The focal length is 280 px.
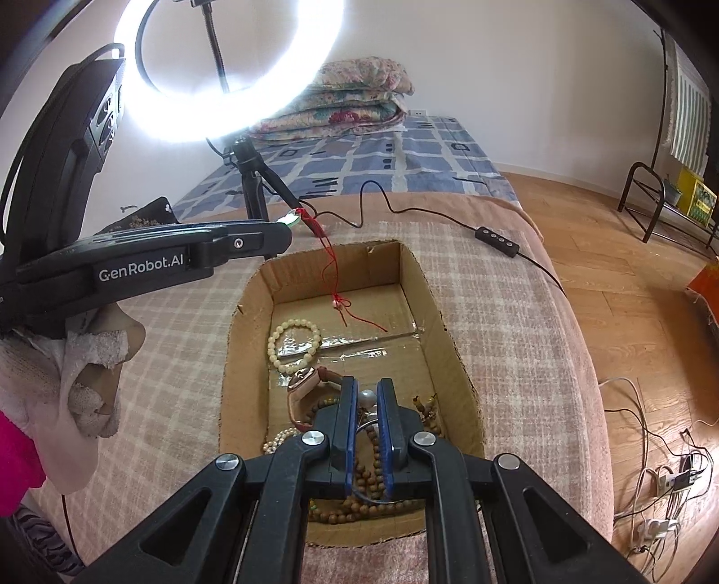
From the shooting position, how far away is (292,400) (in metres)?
0.218

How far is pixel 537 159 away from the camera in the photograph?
1198 millimetres

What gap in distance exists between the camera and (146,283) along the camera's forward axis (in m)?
0.069

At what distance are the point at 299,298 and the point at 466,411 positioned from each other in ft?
0.739

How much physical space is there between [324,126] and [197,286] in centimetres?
86.0

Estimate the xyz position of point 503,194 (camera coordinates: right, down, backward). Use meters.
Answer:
(0.303, -0.251, -0.495)

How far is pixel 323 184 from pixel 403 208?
0.245m

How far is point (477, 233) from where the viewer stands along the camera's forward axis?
37.0cm

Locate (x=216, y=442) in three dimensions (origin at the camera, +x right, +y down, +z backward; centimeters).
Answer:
(-14.0, 12.6, -21.9)

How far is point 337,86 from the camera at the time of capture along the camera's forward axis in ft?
2.402

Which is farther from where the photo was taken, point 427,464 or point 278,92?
point 278,92

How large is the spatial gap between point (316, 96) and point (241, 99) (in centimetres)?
83.2

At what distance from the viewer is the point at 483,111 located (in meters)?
1.078

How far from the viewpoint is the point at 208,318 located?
0.329 metres

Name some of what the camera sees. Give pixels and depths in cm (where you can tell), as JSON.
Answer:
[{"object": "cardboard box", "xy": [454, 360], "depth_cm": 19.3}, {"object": "wooden beads", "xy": [360, 476], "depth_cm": 18.3}, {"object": "pearl ring", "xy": [367, 399]}]

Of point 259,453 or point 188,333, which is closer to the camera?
point 259,453

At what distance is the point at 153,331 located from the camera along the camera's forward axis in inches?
12.85

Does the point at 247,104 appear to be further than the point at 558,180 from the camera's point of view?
No
